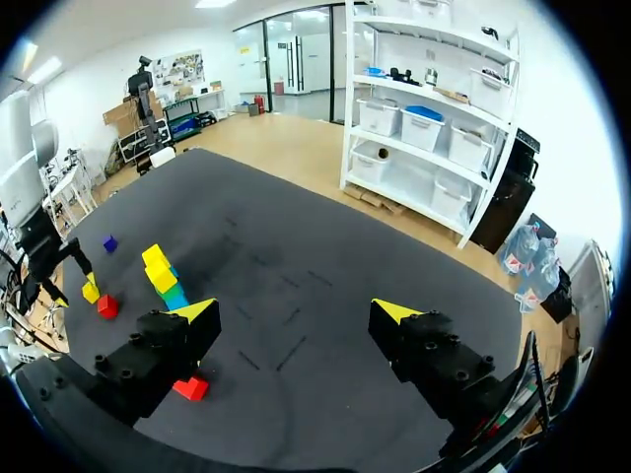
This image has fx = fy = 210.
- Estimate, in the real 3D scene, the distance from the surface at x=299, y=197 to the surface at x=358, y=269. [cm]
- about 22.0 centimeters
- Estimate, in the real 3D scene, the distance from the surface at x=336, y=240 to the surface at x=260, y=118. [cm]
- about 379.6 centimeters
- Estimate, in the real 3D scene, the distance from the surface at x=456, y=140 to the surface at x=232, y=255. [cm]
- about 132.3 centimeters
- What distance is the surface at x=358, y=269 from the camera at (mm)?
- about 327 millimeters
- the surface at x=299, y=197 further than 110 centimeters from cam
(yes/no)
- no
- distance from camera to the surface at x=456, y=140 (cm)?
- about 91.1 centimeters
